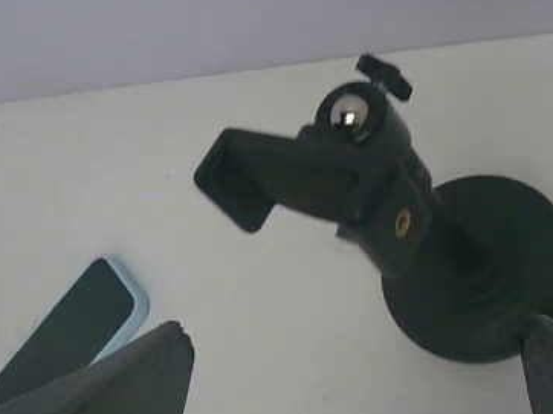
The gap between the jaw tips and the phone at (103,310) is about 35.6 centimeters.
